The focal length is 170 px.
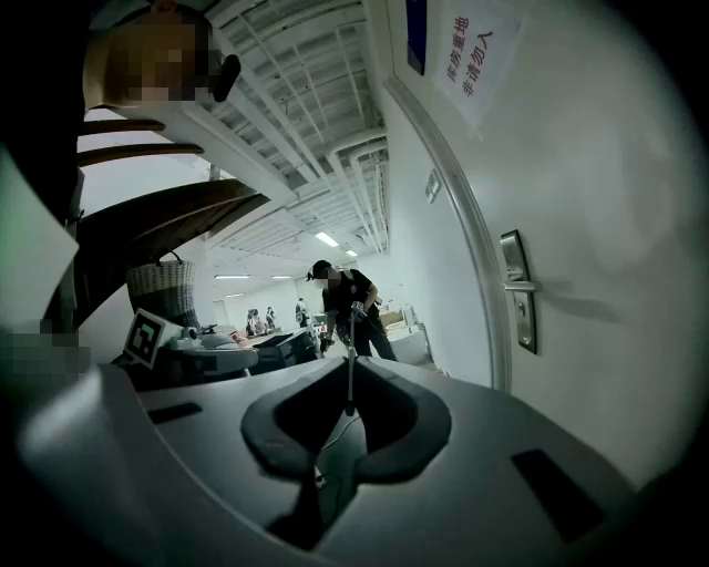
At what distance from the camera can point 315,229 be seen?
10.272ft

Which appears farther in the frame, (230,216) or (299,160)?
(230,216)

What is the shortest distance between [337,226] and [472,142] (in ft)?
10.047

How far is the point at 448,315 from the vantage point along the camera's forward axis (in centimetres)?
109.5

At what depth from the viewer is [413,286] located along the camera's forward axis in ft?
7.823

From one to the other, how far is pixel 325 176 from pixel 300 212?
1.081 meters

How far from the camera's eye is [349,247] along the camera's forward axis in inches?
166.30

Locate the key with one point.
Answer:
(350,388)

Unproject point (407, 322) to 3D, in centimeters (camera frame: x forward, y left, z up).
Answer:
(305.9, -98.1, -82.2)

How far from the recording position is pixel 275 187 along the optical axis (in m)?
1.553

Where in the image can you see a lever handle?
[521, 287]

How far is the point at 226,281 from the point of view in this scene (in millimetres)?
3922

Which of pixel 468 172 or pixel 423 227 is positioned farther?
pixel 423 227

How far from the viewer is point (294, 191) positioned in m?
1.748

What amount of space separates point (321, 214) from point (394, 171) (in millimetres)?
1602

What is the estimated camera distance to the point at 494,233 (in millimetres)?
398

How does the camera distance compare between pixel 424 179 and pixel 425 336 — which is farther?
pixel 425 336

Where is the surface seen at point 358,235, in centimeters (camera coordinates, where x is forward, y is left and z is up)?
(383.3, -6.6, 103.8)

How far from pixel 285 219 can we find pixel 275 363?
6.939 ft
